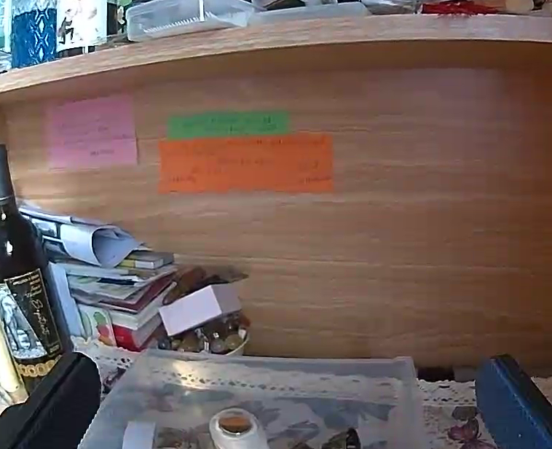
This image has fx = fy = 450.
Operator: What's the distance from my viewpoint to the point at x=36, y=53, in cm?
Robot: The z-distance from the camera to the point at x=36, y=53 is 33.0 cm.
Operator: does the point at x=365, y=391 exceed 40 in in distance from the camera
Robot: no
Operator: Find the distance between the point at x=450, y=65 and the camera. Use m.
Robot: The point at x=450, y=65 is at a depth of 0.376 m.
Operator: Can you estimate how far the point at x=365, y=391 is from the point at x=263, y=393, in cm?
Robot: The point at x=263, y=393 and the point at x=365, y=391 sit about 10.9 cm from each other.
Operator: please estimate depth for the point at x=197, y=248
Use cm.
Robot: In camera coordinates, the point at x=197, y=248 has a depth of 53.9 cm.
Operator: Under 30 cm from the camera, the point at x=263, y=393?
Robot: no
